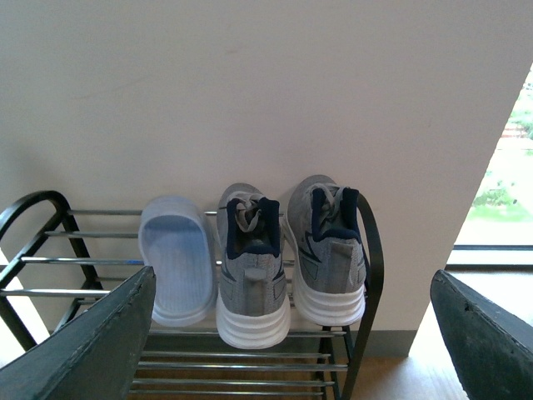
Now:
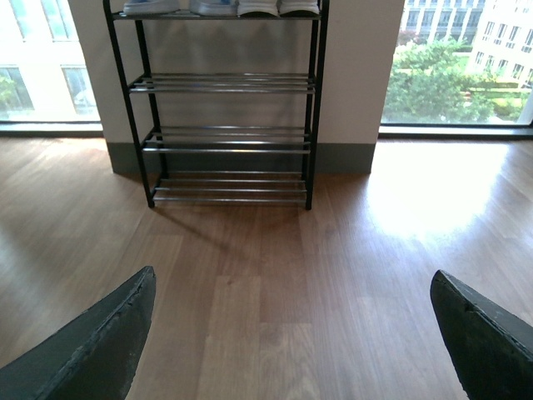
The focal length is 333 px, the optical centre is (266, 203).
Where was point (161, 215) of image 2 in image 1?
hidden
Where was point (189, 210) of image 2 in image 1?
hidden
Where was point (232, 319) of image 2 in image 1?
hidden
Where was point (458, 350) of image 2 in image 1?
on the gripper
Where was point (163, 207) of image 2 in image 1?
hidden
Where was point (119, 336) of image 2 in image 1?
on the gripper
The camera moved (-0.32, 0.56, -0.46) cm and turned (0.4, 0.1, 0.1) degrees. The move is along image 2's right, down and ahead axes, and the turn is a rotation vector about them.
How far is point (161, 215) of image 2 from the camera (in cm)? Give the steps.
In image 1: hidden, so can't triangulate
Estimated depth ≈ 100.7 cm
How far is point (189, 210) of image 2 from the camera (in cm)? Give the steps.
In image 1: hidden, so can't triangulate
Estimated depth ≈ 102.9 cm
